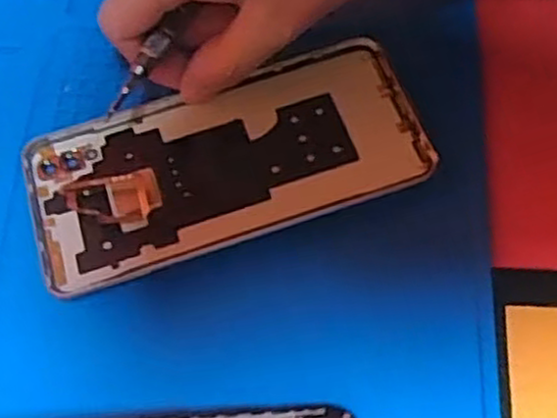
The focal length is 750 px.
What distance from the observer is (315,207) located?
0.283m

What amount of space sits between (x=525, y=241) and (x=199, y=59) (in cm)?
14.3

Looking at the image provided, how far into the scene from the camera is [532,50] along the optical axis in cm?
31.8

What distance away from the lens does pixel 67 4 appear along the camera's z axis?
33.9cm

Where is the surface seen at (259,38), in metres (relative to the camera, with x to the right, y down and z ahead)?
(-0.007, -0.062, 0.271)

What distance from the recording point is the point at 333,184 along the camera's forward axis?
0.949 feet

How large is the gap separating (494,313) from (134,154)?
15.4 centimetres

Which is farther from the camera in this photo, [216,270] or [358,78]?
[358,78]

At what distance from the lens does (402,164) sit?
0.293m

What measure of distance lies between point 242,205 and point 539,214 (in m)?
0.115

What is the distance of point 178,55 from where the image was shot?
303 mm

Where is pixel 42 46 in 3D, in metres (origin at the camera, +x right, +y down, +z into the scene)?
(-0.104, -0.071, 0.332)

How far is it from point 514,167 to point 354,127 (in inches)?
2.58

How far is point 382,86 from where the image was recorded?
12.20 inches

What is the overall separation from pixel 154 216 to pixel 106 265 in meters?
0.026

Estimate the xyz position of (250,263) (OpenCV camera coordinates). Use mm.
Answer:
(-10, 20, 279)

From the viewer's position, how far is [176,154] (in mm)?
303

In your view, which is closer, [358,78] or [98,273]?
[98,273]

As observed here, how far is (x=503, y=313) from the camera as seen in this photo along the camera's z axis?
274 mm

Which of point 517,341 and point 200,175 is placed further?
point 200,175

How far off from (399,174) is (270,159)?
0.170 feet
